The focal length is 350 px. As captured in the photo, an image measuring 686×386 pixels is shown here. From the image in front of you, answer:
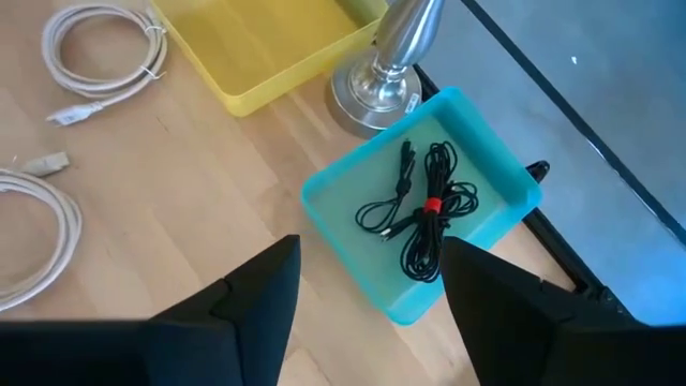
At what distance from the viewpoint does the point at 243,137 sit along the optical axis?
0.442 metres

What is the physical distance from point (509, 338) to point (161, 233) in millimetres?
400

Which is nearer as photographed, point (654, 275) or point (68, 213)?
point (68, 213)

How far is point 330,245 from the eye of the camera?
1.394 ft

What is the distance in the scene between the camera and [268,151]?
44.4cm

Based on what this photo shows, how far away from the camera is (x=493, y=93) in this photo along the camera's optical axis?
1.626m

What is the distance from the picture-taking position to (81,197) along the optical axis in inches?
15.14

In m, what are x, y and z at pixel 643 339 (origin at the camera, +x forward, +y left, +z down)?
(0.044, -0.038, 0.019)

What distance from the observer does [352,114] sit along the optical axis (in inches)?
17.61

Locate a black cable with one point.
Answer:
(422, 209)

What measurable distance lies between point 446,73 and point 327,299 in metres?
1.454

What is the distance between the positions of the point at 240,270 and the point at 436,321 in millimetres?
404

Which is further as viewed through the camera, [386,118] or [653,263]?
[653,263]

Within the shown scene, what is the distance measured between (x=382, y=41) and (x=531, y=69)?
66.26 inches

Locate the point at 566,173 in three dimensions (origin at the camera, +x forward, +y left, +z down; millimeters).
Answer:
(1595, -1036, -86)

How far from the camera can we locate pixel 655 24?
2018 millimetres

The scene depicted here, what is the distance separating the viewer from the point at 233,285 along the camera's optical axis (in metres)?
0.071

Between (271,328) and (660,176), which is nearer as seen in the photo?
(271,328)
